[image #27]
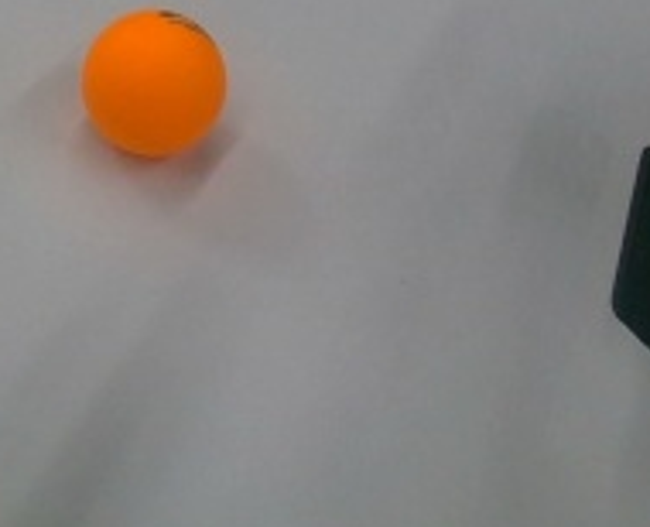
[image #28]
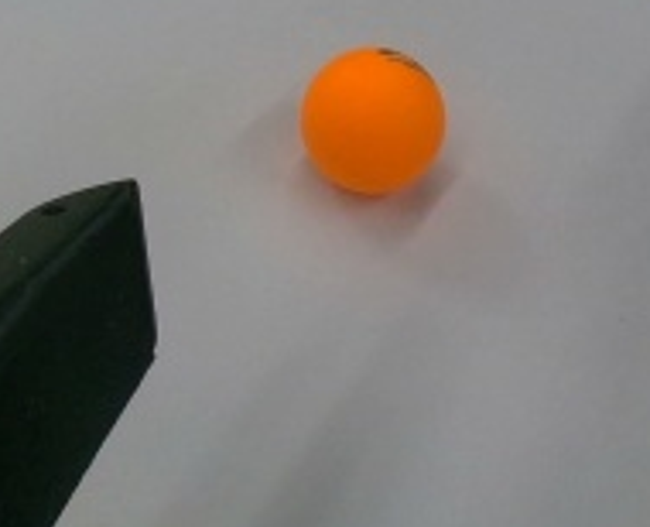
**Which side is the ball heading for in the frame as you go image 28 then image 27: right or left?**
left

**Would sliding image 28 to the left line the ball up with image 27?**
yes

